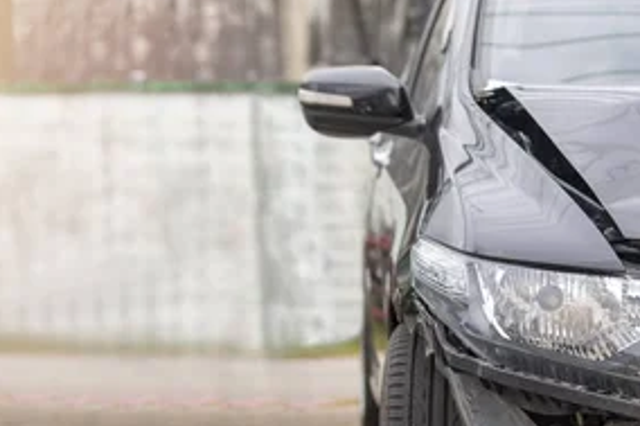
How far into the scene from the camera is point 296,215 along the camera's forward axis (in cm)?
971

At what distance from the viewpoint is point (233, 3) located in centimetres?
2069

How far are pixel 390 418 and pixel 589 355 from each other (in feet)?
2.14

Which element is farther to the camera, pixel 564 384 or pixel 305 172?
pixel 305 172

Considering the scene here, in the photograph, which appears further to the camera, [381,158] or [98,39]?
[98,39]

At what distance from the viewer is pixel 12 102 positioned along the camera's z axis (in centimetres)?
962

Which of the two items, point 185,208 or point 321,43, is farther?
point 321,43

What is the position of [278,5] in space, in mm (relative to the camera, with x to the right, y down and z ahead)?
(-455, -2259, 20772)

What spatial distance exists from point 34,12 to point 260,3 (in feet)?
7.98

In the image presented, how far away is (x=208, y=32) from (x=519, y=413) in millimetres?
17466

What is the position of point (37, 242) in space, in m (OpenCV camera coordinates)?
(-1.43, 0.15, 9.57)

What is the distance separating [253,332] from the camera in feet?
31.5

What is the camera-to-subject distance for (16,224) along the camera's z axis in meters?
9.57

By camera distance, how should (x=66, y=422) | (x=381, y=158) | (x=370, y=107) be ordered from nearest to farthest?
(x=370, y=107) < (x=381, y=158) < (x=66, y=422)

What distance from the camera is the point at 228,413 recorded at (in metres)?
7.75

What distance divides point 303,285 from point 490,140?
18.9 feet

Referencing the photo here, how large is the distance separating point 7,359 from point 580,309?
631 centimetres

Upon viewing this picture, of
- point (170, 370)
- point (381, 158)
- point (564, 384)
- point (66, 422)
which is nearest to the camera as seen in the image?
point (564, 384)

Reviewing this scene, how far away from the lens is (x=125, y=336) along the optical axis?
955cm

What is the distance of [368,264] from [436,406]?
2109 mm

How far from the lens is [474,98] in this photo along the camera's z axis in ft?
13.8

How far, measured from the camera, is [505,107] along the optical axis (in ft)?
13.2

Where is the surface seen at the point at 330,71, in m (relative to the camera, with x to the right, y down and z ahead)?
(0.02, -0.35, 4.69)
